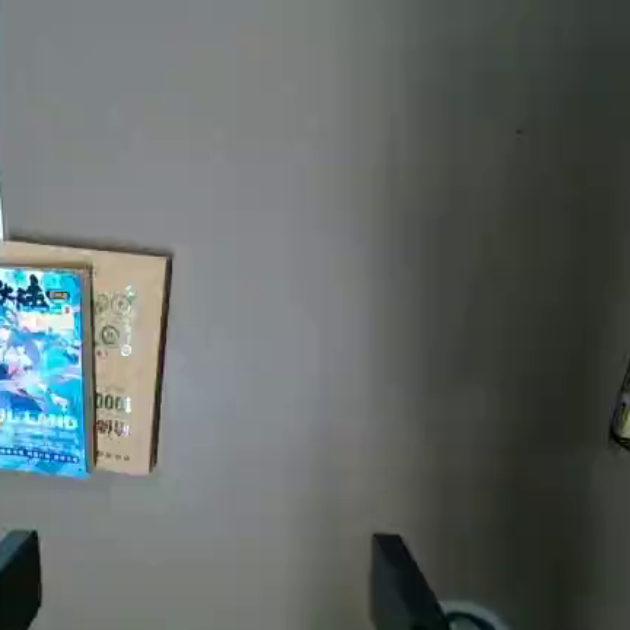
Q: How far ahead of the fingertips, along the approach axis, is the brown book? Use a full sentence.
A: The axial distance from the jaws to the brown book is 16.6 inches.
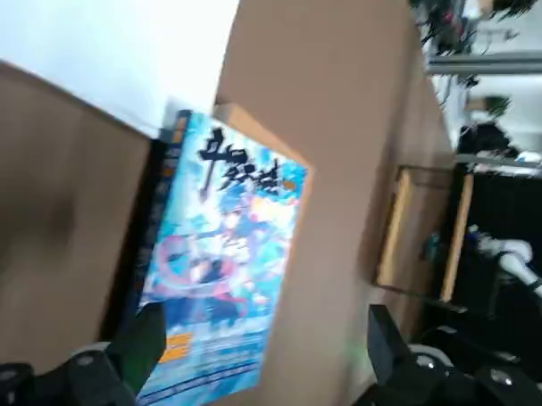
Q: How far ahead of the fingertips, along the approach axis, is the book at x=222, y=272? Use a full sentence.
A: The axial distance from the jaws to the book at x=222, y=272 is 4.3 inches.
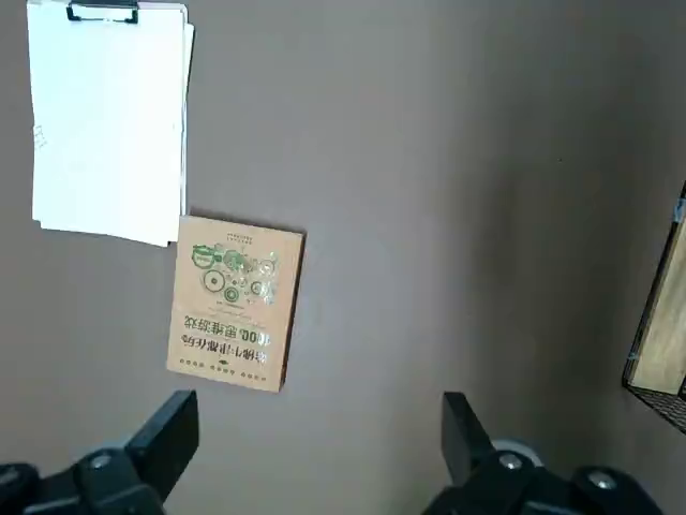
Q: How far ahead of the fingertips, along the approach axis, is the tan book? Use a full sentence.
A: The axial distance from the jaws to the tan book is 16.5 inches.
